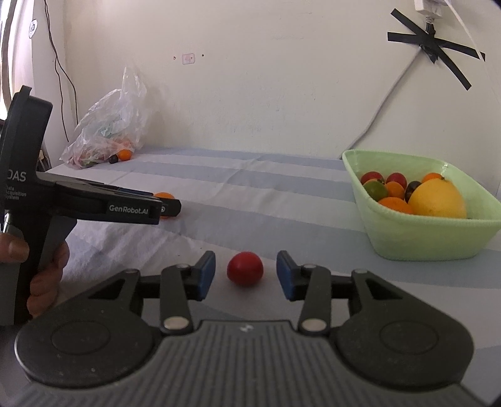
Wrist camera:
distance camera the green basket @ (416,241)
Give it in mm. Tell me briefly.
The depth of the green basket @ (416,241) is 141mm.
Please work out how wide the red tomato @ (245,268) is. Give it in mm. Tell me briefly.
The physical width of the red tomato @ (245,268) comes out to 26mm.
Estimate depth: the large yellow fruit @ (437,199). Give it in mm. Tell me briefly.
Looking through the camera, the large yellow fruit @ (437,199) is about 147mm away.
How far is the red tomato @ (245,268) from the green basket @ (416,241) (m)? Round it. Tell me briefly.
The real-world distance between the red tomato @ (245,268) and the green basket @ (416,241) is approximately 0.13m.
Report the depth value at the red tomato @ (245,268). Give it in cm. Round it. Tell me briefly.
Along the camera's viewing axis, the red tomato @ (245,268) is 15cm out.
